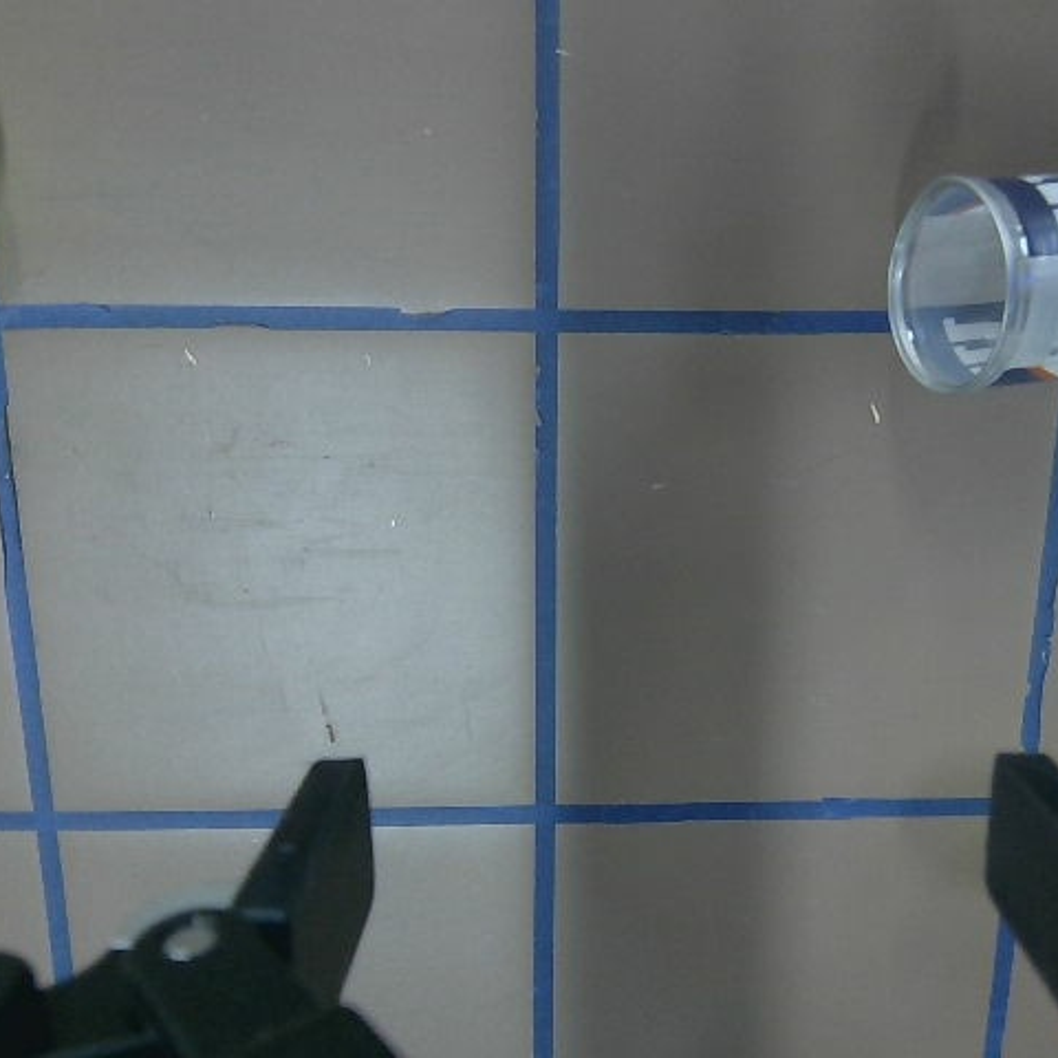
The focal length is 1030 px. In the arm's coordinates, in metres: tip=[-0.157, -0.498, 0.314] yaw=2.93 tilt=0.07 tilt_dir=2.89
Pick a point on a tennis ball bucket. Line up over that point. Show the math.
Tennis ball bucket: at (1023, 276)
Spot straight below the gripper: (596, 466)
Error right in the picture ≈ 0.137 m
Error up in the picture ≈ 0.078 m
Picture right, in the arm's axes = (cos(yaw), sin(yaw)) = (cos(2.93), sin(2.93)) = (-0.978, 0.210)
Picture up, in the arm's axes = (-sin(yaw), cos(yaw)) = (-0.210, -0.978)
Move = error right × picture right + error up × picture up = 0.137 × (-0.978, 0.210) + 0.078 × (-0.210, -0.978) = (-0.150, -0.048) m
Target = tip + move = (-0.157, -0.498) + (-0.150, -0.048) = (-0.307, -0.546) m
Length of the move = √((-0.150)² + (-0.048)²) = 0.157 m
Already lined up (within 0.02 m)? 0.157 ≥ 0.02, so no
